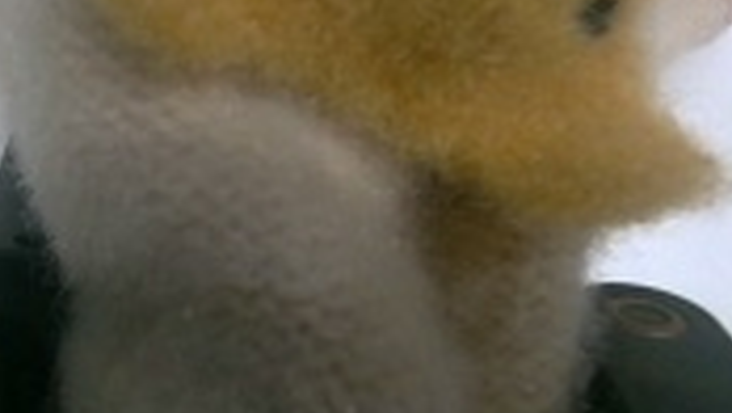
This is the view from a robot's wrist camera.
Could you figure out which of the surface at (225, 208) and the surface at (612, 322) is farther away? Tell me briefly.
The surface at (612, 322) is further away.
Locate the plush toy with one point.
(326, 212)
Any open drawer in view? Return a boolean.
False
